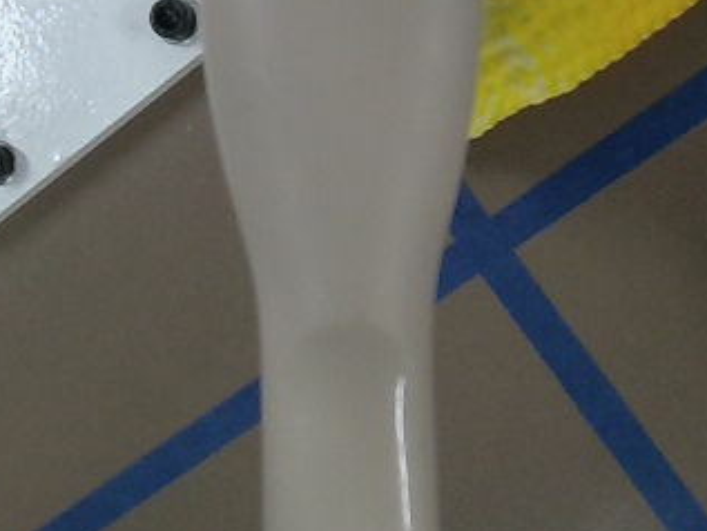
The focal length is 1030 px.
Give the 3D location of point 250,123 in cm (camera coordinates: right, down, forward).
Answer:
(-1.2, -1.7, 12.1)

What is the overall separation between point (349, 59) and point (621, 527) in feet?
0.618

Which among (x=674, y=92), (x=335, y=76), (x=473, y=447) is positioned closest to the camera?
(x=335, y=76)

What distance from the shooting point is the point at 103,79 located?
9.88 inches

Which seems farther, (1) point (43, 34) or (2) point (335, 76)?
(1) point (43, 34)

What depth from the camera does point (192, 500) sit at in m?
0.281

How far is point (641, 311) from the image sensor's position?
0.260 m

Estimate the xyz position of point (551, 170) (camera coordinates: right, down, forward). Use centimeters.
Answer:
(4.8, -2.3, 25.6)

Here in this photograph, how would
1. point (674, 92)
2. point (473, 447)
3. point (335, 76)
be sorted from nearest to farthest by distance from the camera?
point (335, 76) → point (674, 92) → point (473, 447)

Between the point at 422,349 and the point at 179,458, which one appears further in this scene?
the point at 179,458

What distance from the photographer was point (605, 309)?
26.1 centimetres

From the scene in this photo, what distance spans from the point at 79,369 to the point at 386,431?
0.173m

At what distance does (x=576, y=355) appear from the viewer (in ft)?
0.866

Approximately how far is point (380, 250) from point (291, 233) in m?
0.011

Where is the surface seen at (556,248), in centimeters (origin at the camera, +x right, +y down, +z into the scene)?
(5.0, -0.4, 25.9)

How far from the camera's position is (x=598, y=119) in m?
0.252

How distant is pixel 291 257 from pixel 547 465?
0.543 ft

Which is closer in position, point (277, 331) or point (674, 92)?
point (277, 331)

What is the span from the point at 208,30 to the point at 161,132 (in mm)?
145

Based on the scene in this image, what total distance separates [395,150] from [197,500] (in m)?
0.184

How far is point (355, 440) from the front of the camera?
0.123 meters

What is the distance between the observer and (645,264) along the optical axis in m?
0.258

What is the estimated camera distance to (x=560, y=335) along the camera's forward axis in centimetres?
26.3
